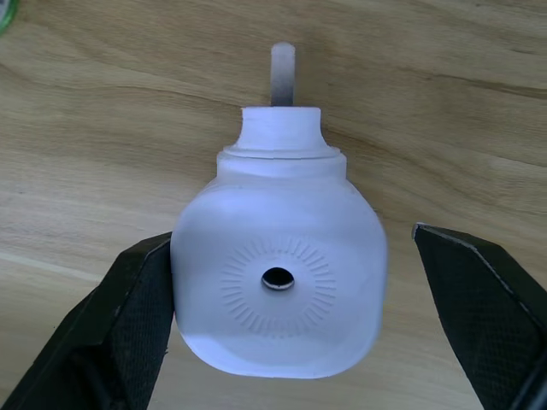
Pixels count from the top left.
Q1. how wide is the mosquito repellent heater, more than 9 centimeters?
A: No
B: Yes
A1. A

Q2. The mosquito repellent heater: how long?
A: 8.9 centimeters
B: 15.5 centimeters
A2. A

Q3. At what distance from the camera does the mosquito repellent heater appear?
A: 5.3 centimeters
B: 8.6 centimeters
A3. B

